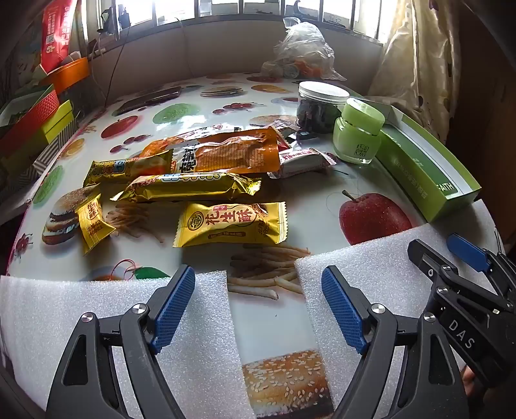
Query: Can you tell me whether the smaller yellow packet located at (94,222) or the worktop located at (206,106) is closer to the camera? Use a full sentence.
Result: From the camera's viewpoint, the closer of the smaller yellow packet located at (94,222) and the worktop located at (206,106) is the smaller yellow packet.
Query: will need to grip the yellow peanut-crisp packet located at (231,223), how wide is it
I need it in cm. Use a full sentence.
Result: To grasp the yellow peanut-crisp packet located at (231,223), the gripper must open about 2.8 centimeters.
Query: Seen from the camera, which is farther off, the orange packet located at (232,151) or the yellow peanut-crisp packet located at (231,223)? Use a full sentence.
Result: Out of the orange packet located at (232,151) and the yellow peanut-crisp packet located at (231,223), the one further from the camera is the orange packet.
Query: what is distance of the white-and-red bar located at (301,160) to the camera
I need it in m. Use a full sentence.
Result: The range from the camera to the white-and-red bar located at (301,160) is 0.176 meters.
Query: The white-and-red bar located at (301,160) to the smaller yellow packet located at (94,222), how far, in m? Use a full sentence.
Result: The distance from the white-and-red bar located at (301,160) to the smaller yellow packet located at (94,222) is 0.196 meters.
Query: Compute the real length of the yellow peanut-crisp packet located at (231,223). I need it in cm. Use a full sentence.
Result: The real-world length of the yellow peanut-crisp packet located at (231,223) comes to approximately 8.1 centimeters.
